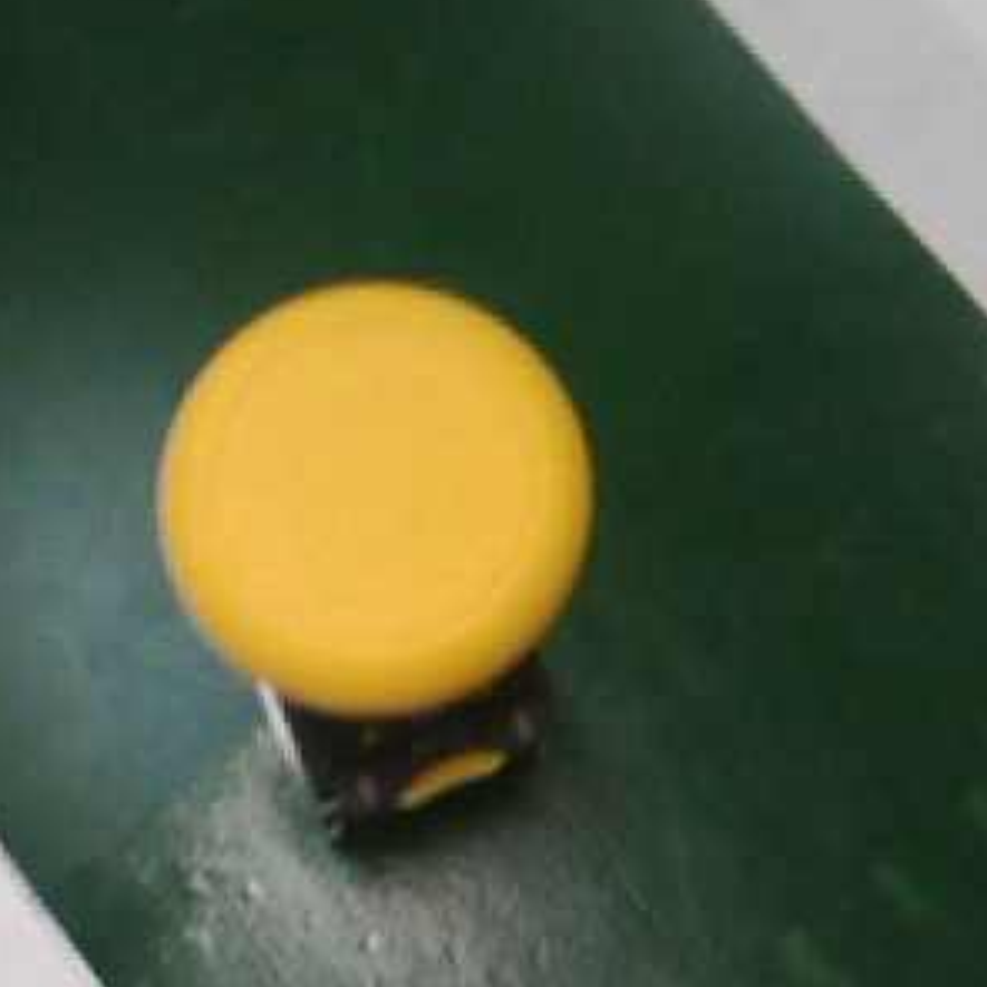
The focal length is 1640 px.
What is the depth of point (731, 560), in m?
0.217
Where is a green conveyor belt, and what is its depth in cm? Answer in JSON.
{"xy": [935, 751], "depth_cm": 21.1}
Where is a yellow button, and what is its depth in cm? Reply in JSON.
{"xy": [376, 493], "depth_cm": 13.4}
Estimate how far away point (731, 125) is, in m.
0.230
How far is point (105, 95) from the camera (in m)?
0.235
